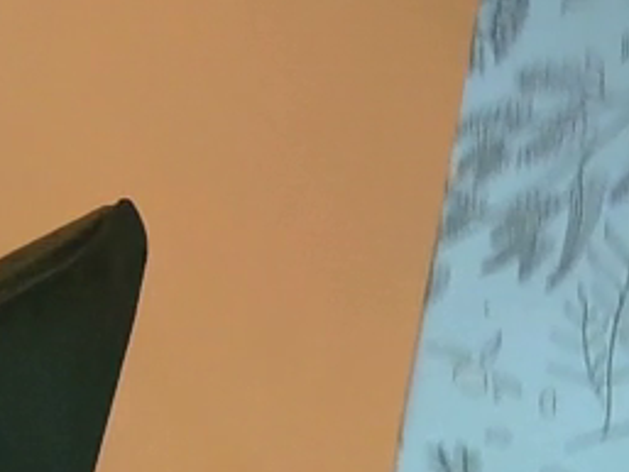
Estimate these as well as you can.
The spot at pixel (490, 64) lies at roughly 6.7in from the camera.
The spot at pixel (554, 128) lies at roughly 6.6in from the camera.
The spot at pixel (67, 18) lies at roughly 8.7in from the camera.
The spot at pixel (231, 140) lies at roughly 8.4in from the camera.
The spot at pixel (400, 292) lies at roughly 8.2in from the camera.
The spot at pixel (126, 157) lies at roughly 9.2in from the camera.
